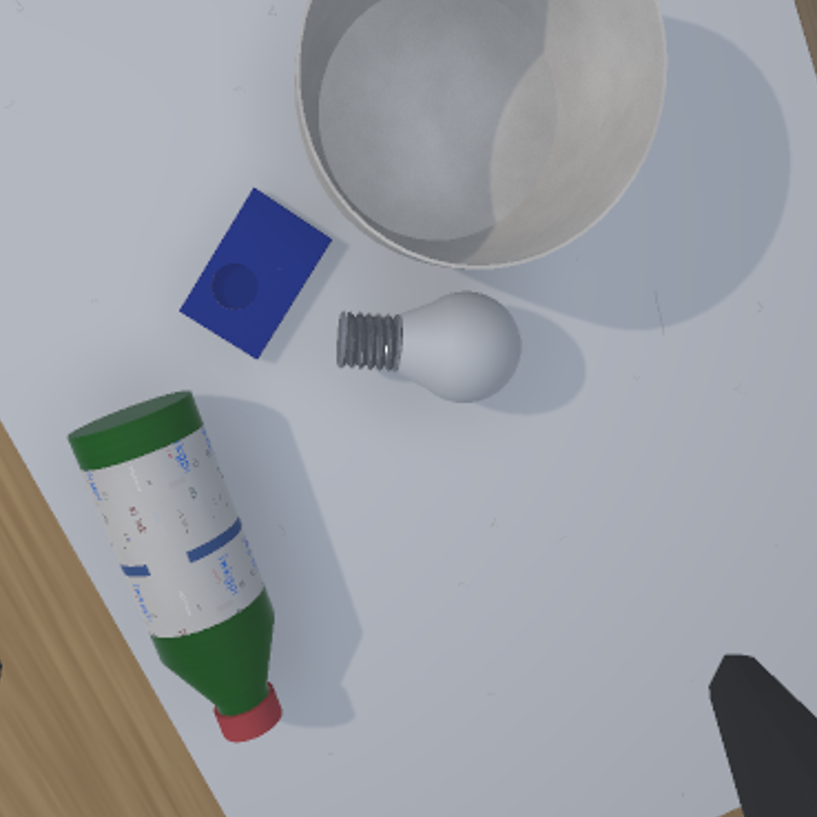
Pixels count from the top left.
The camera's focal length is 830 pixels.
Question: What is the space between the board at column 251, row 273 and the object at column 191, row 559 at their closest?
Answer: 2.9 cm

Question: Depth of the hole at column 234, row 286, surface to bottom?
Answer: 0.5 cm

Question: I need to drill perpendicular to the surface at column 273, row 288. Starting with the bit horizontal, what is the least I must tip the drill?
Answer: 90 degrees

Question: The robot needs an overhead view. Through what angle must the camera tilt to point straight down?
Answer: 14 degrees

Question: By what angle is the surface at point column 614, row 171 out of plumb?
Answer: 2 degrees

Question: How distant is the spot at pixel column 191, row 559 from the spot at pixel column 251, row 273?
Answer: 13.1 cm

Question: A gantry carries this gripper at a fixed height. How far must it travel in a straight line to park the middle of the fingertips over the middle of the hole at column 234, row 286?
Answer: 5.4 cm

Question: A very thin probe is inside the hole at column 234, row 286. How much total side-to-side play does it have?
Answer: 2.1 cm

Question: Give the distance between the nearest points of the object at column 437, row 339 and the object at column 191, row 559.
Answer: 6.4 cm

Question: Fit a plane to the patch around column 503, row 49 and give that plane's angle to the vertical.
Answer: 90 degrees

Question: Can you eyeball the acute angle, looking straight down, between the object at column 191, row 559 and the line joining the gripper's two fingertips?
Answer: 71 degrees

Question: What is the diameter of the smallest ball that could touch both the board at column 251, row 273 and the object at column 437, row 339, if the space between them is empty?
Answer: 2.3 cm

